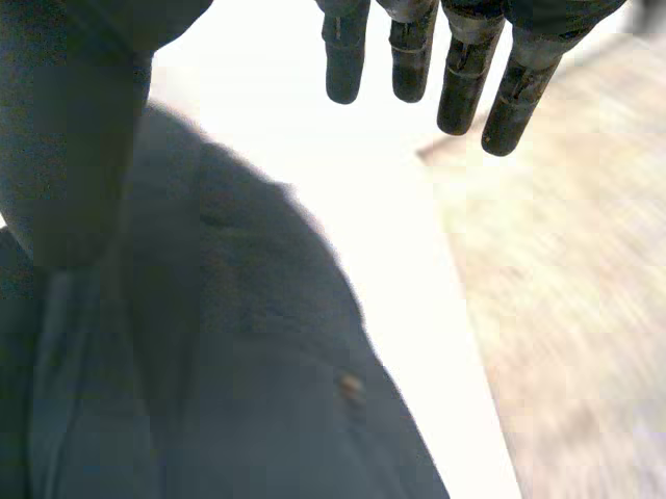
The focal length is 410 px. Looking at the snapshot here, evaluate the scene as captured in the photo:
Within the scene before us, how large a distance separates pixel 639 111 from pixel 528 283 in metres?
0.326

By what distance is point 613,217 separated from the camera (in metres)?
0.607

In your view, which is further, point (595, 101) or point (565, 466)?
point (595, 101)

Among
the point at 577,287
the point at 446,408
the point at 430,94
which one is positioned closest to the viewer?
the point at 446,408

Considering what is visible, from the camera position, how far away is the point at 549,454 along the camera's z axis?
21.27 inches

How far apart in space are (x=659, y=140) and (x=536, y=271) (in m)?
0.263

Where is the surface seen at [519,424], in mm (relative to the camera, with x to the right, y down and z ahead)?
(270, 254, 577)

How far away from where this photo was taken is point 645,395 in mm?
503

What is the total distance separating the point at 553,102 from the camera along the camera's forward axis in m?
0.753

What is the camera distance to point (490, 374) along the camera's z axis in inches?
24.73

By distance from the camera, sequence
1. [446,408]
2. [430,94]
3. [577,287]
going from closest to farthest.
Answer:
[446,408]
[577,287]
[430,94]

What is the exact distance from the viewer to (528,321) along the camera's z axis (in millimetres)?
626

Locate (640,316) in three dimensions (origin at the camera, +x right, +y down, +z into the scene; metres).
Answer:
(0.412, 0.094, 0.538)

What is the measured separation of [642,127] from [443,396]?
1.746ft

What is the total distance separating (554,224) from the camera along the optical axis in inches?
26.01

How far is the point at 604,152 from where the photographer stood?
2.153 feet

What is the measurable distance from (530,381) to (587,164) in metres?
0.362

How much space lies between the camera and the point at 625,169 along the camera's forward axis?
62.3cm

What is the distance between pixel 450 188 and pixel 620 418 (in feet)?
1.552

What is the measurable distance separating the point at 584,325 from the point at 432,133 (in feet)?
1.576

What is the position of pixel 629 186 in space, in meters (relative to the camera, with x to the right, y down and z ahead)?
(0.451, -0.090, 0.611)

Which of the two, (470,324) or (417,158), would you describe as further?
(417,158)

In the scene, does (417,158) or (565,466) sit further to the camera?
(417,158)
